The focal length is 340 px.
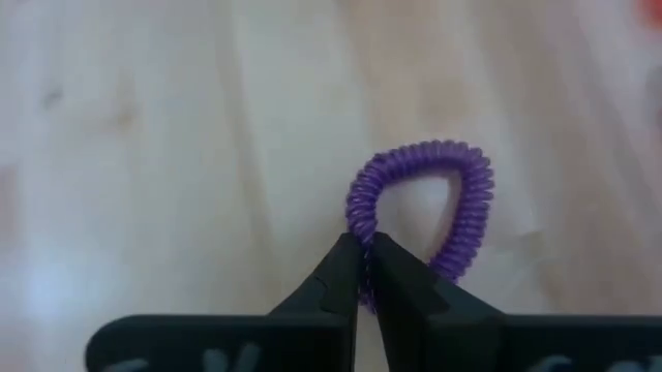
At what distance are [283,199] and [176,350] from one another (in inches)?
3.25

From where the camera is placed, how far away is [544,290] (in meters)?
0.103

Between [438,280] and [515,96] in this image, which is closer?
[438,280]

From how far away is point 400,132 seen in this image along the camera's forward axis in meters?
0.117

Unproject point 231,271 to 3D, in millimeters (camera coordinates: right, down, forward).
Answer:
(-35, 28, 115)

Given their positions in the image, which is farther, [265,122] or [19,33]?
[19,33]

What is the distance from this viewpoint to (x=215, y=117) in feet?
0.414

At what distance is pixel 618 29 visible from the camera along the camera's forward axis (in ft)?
0.376

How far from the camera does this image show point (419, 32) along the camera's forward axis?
0.123 meters

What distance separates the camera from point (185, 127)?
12.7cm

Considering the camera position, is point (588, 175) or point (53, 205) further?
point (53, 205)

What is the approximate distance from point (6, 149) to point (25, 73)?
33mm

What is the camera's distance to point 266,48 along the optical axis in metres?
0.129

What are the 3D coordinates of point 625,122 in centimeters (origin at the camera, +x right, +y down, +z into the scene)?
(9.6, -2.2, 10.9)

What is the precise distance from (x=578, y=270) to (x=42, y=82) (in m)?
0.212

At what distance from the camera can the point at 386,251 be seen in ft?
0.295

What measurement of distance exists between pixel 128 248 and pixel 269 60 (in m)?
0.087

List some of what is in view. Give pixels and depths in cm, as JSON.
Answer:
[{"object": "purple spring keychain", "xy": [424, 202], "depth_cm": 11.2}]
